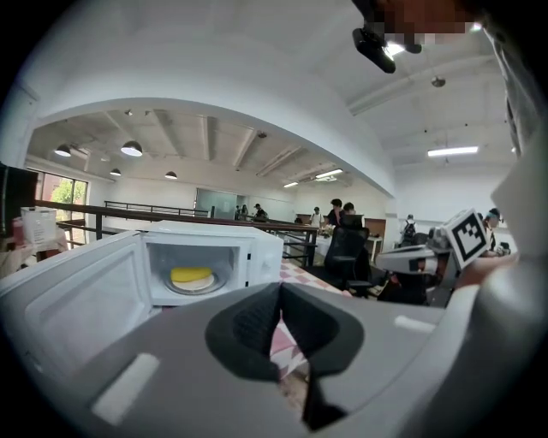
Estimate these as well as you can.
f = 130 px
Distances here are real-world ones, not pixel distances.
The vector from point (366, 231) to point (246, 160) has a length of 5.19m.
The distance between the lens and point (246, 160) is 5.09m.
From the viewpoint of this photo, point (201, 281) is 0.42m away.
